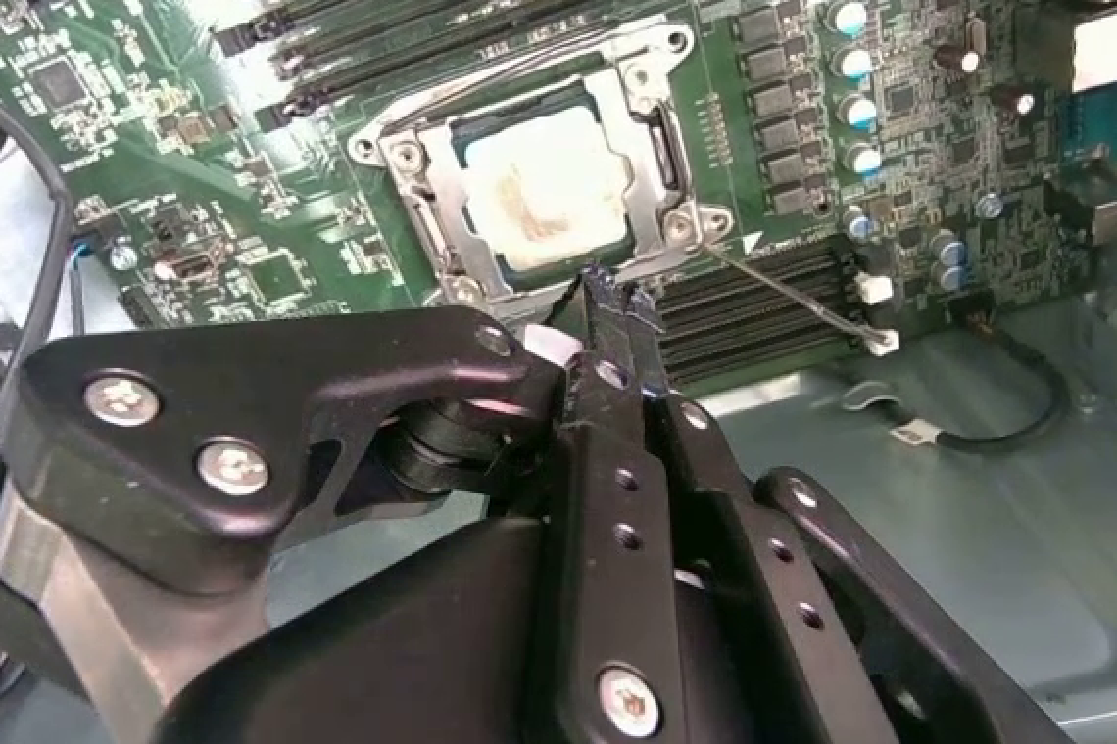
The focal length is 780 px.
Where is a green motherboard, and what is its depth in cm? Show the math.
Position in the image: (285, 93)
Edge pixels: (44, 139), (1061, 139)
Apparent span = 1061 - 44 = 1017 px
Real span ≈ 30.0 cm
Depth = focal length × real span / apparent span = 780 × 30.0 / 1017 = 23.0 cm
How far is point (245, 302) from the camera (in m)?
0.25
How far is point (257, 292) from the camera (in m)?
0.25
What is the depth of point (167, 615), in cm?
6.6
